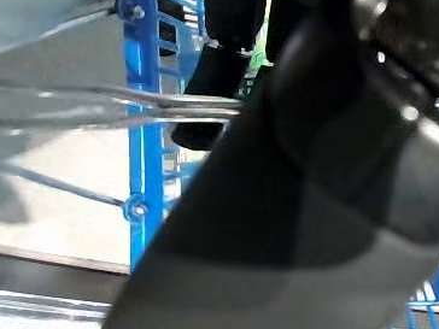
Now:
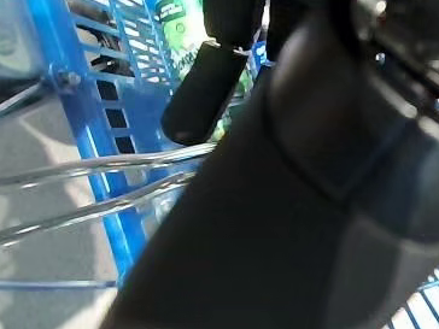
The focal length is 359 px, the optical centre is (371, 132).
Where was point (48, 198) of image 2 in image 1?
[70, 79]
